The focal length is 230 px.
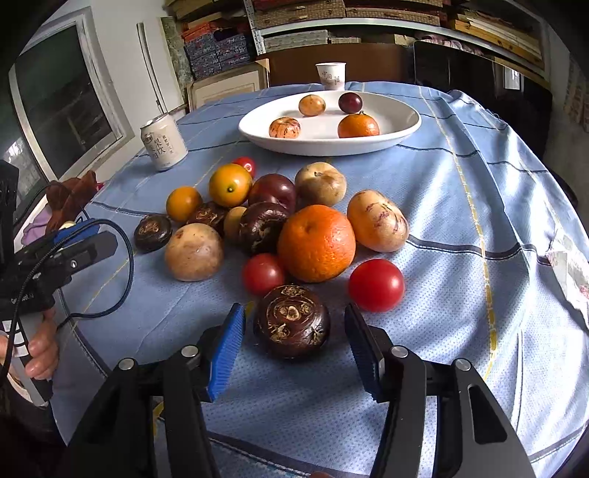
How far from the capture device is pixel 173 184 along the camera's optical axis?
0.278m

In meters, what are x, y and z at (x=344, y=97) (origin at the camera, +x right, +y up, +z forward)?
(0.078, 0.246, 0.299)

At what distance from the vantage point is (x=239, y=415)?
0.089m

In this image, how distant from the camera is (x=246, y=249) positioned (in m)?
0.148

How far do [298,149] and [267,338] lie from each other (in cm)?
18.5

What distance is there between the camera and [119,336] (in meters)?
0.126

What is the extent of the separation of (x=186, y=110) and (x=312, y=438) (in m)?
1.902

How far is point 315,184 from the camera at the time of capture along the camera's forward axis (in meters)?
0.171

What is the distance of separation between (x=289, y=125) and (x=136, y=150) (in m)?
1.400

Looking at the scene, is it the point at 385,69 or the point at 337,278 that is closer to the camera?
the point at 337,278

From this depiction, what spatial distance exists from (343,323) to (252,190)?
0.119 m

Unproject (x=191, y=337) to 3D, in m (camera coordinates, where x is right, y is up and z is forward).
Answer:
(-0.066, -0.055, 0.125)

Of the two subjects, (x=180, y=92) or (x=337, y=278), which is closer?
(x=337, y=278)

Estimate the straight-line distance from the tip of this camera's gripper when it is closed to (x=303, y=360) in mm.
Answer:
29

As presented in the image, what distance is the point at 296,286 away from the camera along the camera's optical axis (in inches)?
4.87

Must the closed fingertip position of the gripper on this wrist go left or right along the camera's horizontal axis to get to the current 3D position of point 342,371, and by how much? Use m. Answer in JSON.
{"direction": "right", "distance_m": 0.023}

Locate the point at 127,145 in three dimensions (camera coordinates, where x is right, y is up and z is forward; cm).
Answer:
(-104.5, 65.3, 100.6)

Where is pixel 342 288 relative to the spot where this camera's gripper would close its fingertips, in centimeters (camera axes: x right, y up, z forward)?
(2.8, 1.4, 0.8)

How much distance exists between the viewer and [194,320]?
0.133 meters

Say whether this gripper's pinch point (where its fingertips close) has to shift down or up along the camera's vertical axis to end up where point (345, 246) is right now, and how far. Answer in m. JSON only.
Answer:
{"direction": "up", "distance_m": 0.039}

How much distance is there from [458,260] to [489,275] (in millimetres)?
30

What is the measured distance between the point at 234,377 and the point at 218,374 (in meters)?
0.044

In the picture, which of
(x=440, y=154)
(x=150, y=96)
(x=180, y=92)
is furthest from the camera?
(x=180, y=92)

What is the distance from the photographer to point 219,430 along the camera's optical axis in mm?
80

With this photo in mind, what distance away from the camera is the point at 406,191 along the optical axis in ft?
0.615

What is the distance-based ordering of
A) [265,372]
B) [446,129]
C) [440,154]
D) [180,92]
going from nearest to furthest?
1. [265,372]
2. [440,154]
3. [446,129]
4. [180,92]

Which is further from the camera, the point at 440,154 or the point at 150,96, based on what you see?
the point at 150,96
